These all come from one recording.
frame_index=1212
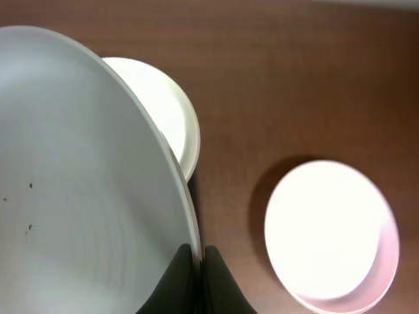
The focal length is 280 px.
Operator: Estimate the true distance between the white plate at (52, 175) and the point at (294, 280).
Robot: 314mm
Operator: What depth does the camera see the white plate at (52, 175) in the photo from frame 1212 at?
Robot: 127mm
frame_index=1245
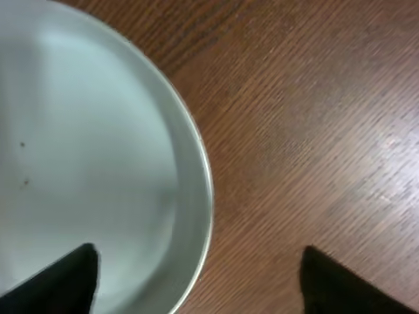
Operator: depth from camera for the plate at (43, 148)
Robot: 155mm
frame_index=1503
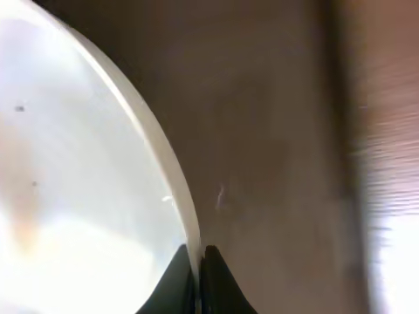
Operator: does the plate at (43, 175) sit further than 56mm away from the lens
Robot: yes
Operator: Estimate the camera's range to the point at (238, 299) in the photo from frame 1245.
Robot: 164mm
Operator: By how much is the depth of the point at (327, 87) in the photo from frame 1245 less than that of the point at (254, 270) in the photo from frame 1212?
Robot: 195mm
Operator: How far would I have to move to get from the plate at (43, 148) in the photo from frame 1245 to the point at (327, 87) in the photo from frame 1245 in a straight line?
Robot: 157mm
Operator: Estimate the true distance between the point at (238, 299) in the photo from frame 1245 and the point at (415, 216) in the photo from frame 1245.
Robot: 106mm
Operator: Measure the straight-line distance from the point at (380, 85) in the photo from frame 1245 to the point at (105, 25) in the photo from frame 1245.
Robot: 144mm
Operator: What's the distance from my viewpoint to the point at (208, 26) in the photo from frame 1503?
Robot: 143mm
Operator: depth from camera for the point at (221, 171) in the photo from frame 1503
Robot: 158mm
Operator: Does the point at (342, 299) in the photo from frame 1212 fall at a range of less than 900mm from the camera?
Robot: yes
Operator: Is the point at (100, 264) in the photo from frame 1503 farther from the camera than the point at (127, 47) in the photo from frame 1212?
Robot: no
